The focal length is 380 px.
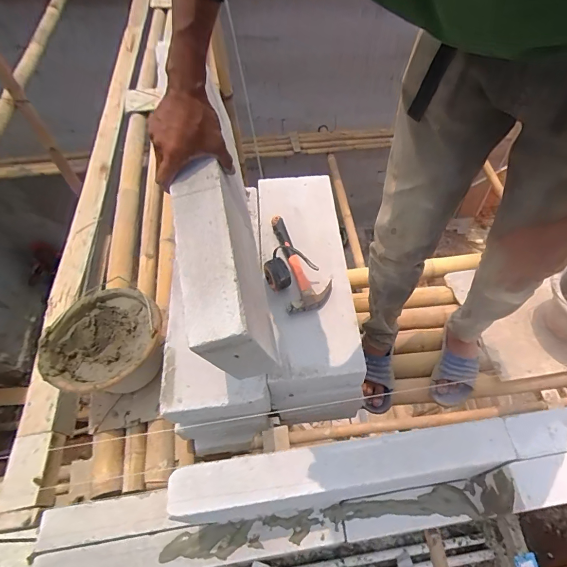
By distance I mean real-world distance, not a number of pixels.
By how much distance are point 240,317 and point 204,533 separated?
1.779ft

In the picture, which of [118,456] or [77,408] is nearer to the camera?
[118,456]

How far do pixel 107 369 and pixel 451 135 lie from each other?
31.43 inches

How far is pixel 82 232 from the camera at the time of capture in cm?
154.3

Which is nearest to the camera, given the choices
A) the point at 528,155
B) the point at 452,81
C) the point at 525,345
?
the point at 452,81

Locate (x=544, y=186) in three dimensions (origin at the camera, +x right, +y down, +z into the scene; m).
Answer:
(0.381, -0.142, 0.516)

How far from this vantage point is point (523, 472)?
592 mm

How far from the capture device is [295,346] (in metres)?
0.78

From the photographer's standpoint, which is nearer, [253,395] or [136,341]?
[253,395]

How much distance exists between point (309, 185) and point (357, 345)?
19.47 inches

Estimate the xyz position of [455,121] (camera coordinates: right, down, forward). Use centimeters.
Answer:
(24.7, -23.2, 52.7)

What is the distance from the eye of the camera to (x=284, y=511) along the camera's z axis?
2.504 feet

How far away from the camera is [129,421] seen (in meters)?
0.94

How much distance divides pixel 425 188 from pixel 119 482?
2.886 ft

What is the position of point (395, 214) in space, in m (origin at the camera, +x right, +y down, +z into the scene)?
(0.191, -0.116, 0.626)

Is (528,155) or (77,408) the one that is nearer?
(528,155)

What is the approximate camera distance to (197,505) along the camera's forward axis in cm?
59.4

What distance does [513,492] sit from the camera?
598 millimetres

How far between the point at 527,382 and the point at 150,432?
99.9 centimetres

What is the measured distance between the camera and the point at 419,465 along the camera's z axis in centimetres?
61.8

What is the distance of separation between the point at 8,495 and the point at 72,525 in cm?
39.0

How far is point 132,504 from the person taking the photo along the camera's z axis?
79.5cm

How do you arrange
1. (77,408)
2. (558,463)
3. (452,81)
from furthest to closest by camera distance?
(77,408) → (558,463) → (452,81)
